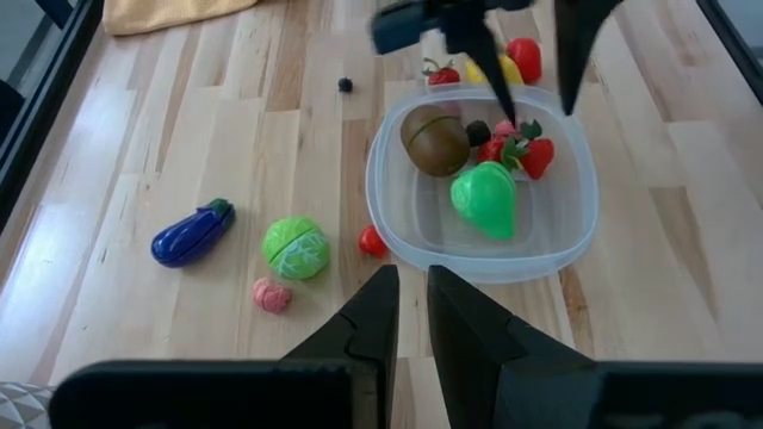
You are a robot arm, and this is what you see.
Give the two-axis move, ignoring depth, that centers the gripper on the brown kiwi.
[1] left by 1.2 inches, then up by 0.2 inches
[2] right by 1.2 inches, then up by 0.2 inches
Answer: [2] right by 1.2 inches, then up by 0.2 inches
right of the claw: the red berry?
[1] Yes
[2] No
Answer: [2] No
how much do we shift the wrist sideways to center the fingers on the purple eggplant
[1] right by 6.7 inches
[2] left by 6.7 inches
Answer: [2] left by 6.7 inches
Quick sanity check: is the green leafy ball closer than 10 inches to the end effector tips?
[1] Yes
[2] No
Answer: [1] Yes
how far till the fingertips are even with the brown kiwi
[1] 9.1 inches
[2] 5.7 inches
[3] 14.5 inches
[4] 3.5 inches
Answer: [1] 9.1 inches
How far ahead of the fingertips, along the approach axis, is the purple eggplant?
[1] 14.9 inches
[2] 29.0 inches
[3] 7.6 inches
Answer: [3] 7.6 inches
